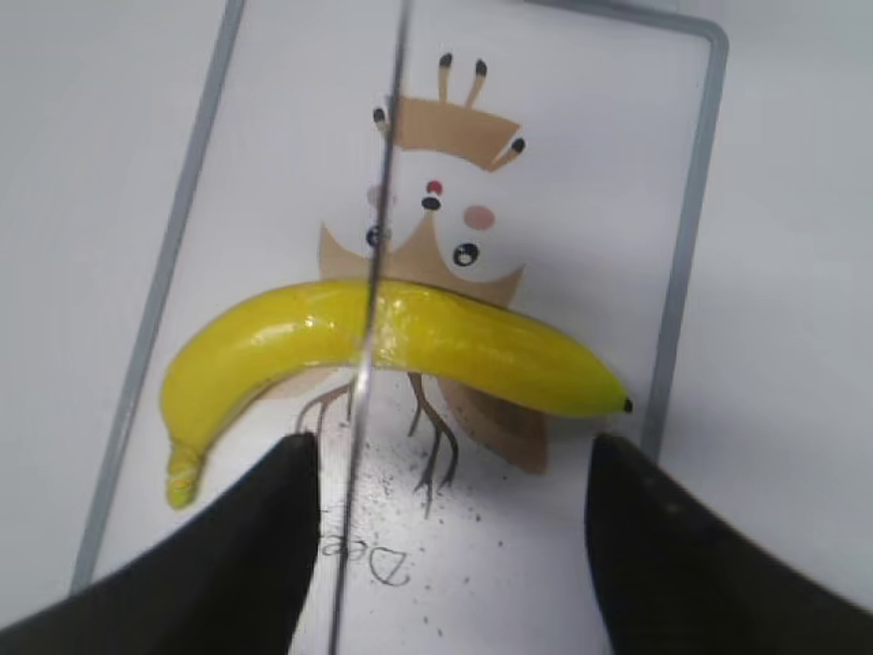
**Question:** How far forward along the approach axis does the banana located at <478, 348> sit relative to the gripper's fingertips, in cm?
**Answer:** Estimated 12.8 centimetres.

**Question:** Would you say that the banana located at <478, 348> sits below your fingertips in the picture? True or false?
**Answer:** False.

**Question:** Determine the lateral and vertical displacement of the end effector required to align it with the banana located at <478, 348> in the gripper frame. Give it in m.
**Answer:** The alignment correction needed for the banana located at <478, 348> in the tool frame is 0.011 metres right and 0.029 metres down.

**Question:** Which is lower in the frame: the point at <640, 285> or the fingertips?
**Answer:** In the frame, the fingertips appear lower than the point at <640, 285>.

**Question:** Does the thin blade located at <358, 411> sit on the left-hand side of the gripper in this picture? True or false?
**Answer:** true

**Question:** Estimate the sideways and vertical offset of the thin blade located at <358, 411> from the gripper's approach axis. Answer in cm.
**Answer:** The gripper should go 3.7 centimetres left and 6.5 centimetres down.

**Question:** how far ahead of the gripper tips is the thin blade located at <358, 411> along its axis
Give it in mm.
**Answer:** Estimated 143 millimetres.

